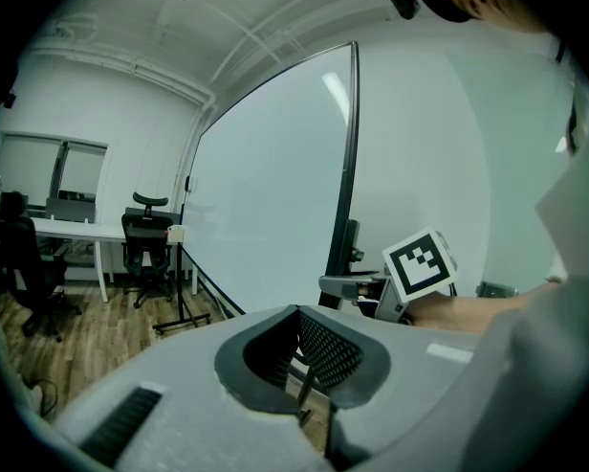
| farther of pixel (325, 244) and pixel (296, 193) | pixel (296, 193) |
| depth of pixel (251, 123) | 46 centimetres |
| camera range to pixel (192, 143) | 182 centimetres |
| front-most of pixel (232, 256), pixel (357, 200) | pixel (232, 256) |
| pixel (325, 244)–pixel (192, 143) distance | 276 centimetres |
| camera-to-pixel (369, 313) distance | 18 centimetres |
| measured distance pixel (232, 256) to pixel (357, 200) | 65 centimetres |
